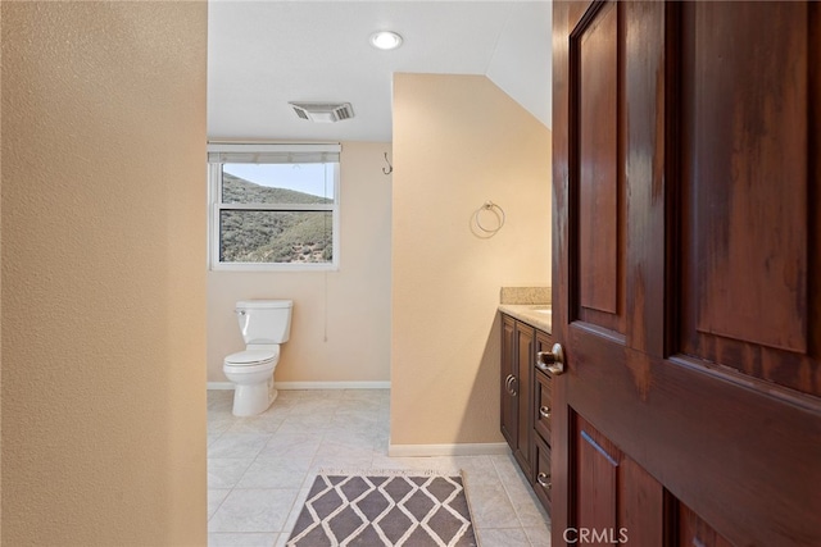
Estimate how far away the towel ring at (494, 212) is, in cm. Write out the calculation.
Edges: (487, 201), (487, 239)
Real size ≈ 23.4 cm
Size in the image = 239 - 201 = 38 px
Focal length ≈ 370 px
Distance from the camera = focal length * real size / size in the image = 370 * 23.4 / 38 = 227.8 cm
